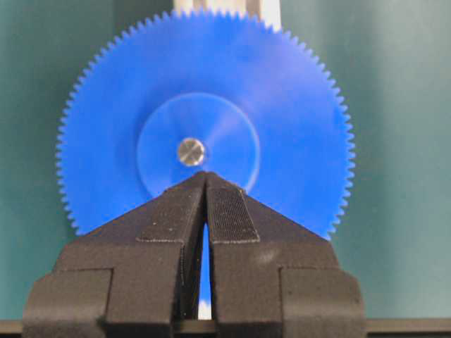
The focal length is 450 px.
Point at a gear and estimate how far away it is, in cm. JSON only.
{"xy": [218, 81], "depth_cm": 22.7}
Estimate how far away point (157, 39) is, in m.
0.233
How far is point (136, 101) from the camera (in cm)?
23.2
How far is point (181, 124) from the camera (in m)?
0.223
